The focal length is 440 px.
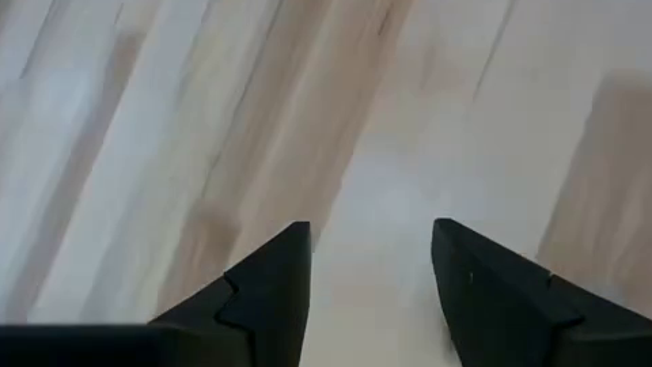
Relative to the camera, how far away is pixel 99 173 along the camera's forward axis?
287mm

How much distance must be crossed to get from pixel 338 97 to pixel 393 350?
11.6cm

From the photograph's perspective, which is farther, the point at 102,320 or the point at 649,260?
the point at 102,320

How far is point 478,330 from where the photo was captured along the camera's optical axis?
8.1 cm

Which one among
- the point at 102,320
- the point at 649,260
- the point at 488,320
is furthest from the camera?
the point at 102,320

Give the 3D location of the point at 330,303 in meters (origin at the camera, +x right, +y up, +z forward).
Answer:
(0.002, -0.053, 0.196)

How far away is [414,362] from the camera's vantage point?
17.5 cm

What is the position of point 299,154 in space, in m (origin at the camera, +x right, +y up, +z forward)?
(-0.013, 0.015, 0.218)

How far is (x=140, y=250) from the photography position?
25.7 centimetres

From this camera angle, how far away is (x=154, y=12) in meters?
0.293

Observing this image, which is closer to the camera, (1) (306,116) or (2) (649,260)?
(2) (649,260)

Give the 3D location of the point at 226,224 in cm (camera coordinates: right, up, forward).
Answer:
(-5.2, -2.1, 23.1)

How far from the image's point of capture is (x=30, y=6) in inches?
14.59

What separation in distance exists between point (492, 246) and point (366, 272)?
10.8 cm

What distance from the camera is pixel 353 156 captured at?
204 mm

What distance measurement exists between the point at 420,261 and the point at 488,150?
0.053 meters

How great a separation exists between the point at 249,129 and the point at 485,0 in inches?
5.17

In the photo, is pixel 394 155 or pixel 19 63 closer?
pixel 394 155

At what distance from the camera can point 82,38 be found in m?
0.326

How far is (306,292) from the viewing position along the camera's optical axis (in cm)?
9.7

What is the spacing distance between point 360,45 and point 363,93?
25mm

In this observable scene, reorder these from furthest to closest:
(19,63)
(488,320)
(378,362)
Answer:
(19,63)
(378,362)
(488,320)

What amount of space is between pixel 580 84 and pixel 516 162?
1.49 inches
